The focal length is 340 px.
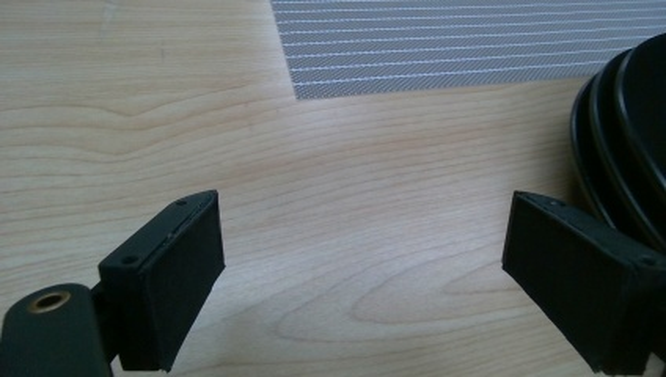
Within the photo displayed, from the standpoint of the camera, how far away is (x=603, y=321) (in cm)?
6.5

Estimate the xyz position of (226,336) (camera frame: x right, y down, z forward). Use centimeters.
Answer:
(-3.7, 5.2, 11.9)

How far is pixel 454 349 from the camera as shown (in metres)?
0.125

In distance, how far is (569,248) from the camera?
0.073 metres

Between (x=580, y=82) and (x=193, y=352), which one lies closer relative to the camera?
(x=193, y=352)

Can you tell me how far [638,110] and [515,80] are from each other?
9.4 centimetres

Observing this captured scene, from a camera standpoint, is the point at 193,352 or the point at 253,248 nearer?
the point at 193,352

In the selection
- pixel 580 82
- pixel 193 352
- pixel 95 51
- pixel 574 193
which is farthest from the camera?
pixel 580 82

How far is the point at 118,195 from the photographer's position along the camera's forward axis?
0.475 ft

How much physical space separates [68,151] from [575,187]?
0.812 ft

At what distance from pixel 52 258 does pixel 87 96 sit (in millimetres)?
89

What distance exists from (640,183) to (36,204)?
232 mm

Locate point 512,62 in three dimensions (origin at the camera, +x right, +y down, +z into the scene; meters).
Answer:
(0.123, -0.087, 0.232)

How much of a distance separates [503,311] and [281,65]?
171mm

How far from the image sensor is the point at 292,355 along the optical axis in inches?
4.65

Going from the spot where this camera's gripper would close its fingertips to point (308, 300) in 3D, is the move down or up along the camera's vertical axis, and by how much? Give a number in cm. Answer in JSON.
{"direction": "down", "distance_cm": 3.5}

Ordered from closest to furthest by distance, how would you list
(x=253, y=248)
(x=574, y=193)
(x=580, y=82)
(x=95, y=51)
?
(x=253, y=248), (x=574, y=193), (x=95, y=51), (x=580, y=82)

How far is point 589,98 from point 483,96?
59 millimetres

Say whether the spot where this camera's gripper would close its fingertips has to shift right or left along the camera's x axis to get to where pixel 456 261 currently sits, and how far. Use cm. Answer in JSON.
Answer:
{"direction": "right", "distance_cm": 4.3}

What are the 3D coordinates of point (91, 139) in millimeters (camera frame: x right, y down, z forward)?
(-114, -23, 159)

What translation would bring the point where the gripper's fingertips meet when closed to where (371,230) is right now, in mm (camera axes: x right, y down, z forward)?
(7, 10, 35)

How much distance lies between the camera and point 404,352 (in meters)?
0.122

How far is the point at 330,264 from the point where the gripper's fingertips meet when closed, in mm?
35

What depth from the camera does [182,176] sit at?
0.503ft

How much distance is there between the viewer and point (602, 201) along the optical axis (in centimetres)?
13.2

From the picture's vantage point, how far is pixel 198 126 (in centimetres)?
17.0

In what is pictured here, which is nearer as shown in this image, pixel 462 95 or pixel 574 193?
pixel 574 193
